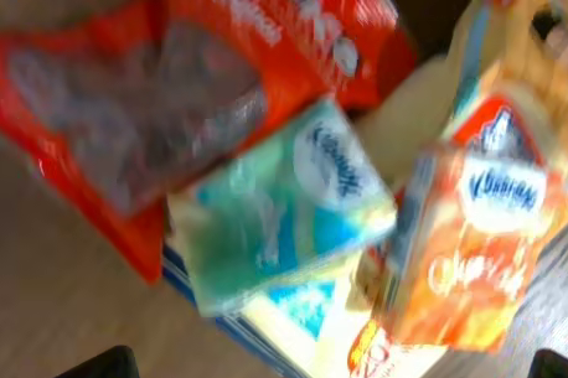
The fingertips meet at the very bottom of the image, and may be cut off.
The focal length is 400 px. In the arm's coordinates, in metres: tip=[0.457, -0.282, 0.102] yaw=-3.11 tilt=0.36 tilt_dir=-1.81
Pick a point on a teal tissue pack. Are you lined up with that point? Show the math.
Teal tissue pack: at (285, 197)
Going straight down, the gripper lands at: (314, 293)
Offset right in the picture ~ -0.011 m
Offset up in the picture ~ 0.039 m
Picture right, in the arm's axes = (cos(yaw), sin(yaw)) = (cos(-3.11), sin(-3.11)) = (-1.000, -0.032)
Picture up, in the arm's axes = (-sin(yaw), cos(yaw)) = (0.032, -1.000)
Move = offset right * picture right + offset up * picture up = -0.011 * (-1.000, -0.032) + 0.039 * (0.032, -1.000) = (0.012, -0.039) m
Target = tip + move = (0.457, -0.282) + (0.012, -0.039) = (0.469, -0.321) m
Distance to move = sqrt(0.012**2 + (-0.039)**2) = 0.041 m
Lined up (within 0.02 m)? 0.041 >= 0.02, so no
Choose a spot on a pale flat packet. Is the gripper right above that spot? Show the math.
Pale flat packet: at (347, 341)
Going straight down, the gripper lands at: (314, 293)
Offset right in the picture ~ 0.015 m
Offset up in the picture ~ -0.023 m
Picture right, in the arm's axes = (cos(yaw), sin(yaw)) = (cos(-3.11), sin(-3.11)) = (-1.000, -0.032)
Picture up, in the arm's axes = (-sin(yaw), cos(yaw)) = (0.032, -1.000)
Move = offset right * picture right + offset up * picture up = 0.015 * (-1.000, -0.032) + (-0.023) * (0.032, -1.000) = (-0.016, 0.023) m
Target = tip + move = (0.457, -0.282) + (-0.016, 0.023) = (0.441, -0.259) m
Distance to move = sqrt((-0.016)**2 + 0.023**2) = 0.028 m
Lined up (within 0.02 m)? 0.028 >= 0.02, so no
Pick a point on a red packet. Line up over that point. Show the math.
Red packet: at (124, 101)
Going straight down, the gripper lands at: (314, 293)
Offset right in the picture ~ -0.066 m
Offset up in the picture ~ 0.073 m
Picture right, in the arm's axes = (cos(yaw), sin(yaw)) = (cos(-3.11), sin(-3.11)) = (-1.000, -0.032)
Picture up, in the arm's axes = (-sin(yaw), cos(yaw)) = (0.032, -1.000)
Move = offset right * picture right + offset up * picture up = -0.066 * (-1.000, -0.032) + 0.073 * (0.032, -1.000) = (0.068, -0.071) m
Target = tip + move = (0.457, -0.282) + (0.068, -0.071) = (0.525, -0.353) m
Distance to move = sqrt(0.068**2 + (-0.071)**2) = 0.098 m
Lined up to begin with (within 0.02 m)? 0.098 >= 0.02, so no
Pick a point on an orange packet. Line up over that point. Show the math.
Orange packet: at (483, 236)
Going straight down, the gripper lands at: (314, 293)
Offset right in the picture ~ 0.059 m
Offset up in the picture ~ 0.026 m
Picture right, in the arm's axes = (cos(yaw), sin(yaw)) = (cos(-3.11), sin(-3.11)) = (-1.000, -0.032)
Picture up, in the arm's axes = (-sin(yaw), cos(yaw)) = (0.032, -1.000)
Move = offset right * picture right + offset up * picture up = 0.059 * (-1.000, -0.032) + 0.026 * (0.032, -1.000) = (-0.058, -0.028) m
Target = tip + move = (0.457, -0.282) + (-0.058, -0.028) = (0.399, -0.310) m
Distance to move = sqrt((-0.058)**2 + (-0.028)**2) = 0.064 m
Lined up to begin with (within 0.02 m)? 0.064 >= 0.02, so no
